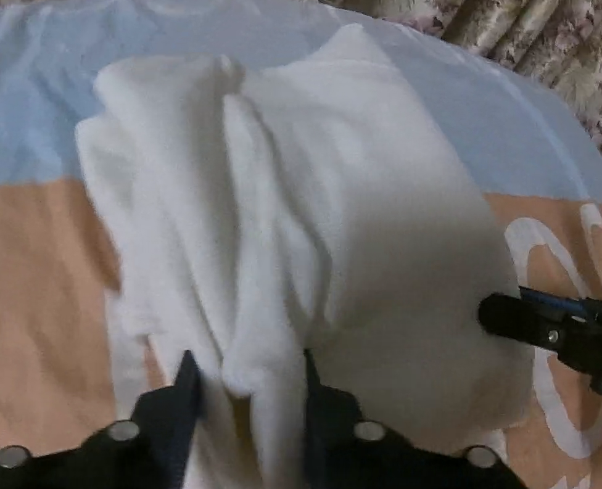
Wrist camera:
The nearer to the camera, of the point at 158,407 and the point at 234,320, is the point at 158,407.
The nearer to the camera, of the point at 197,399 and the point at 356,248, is the point at 197,399.
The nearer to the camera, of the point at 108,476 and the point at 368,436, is the point at 108,476.
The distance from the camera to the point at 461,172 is 188 millimeters.
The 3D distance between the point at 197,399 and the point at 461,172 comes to 167 millimeters.
